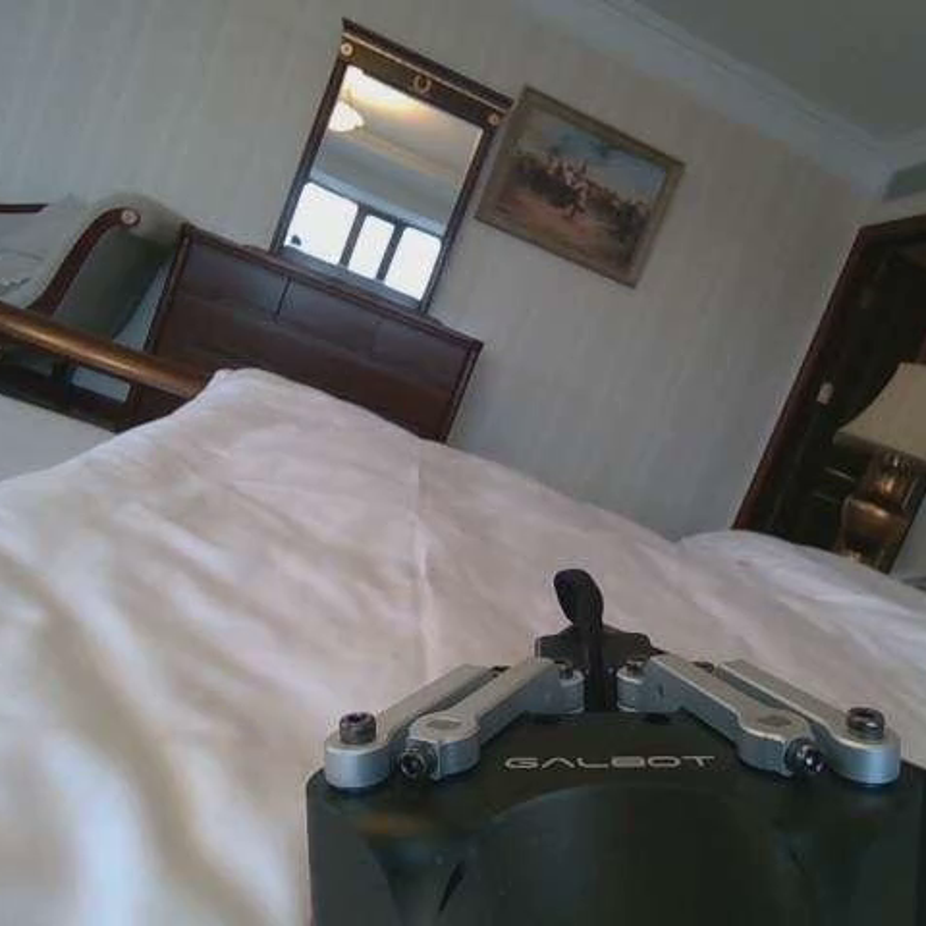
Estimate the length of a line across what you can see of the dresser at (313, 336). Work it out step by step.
True span ≈ 112.2 cm
Edge pixels: (166, 287), (464, 387)
Apparent span = √((464 − 166)² + (387 − 287)²) = 314 px
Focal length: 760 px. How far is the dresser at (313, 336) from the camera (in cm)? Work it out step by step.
Depth = focal length × true span / apparent span = 760 × 112.2 / 314 = 271.6 cm
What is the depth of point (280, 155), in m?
3.13
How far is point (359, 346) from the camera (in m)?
2.87
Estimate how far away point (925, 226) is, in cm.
323.4
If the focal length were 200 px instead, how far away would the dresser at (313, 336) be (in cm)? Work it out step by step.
Depth = focal length × true span / apparent span = 200 × 112.2 / 314 = 71.5 cm
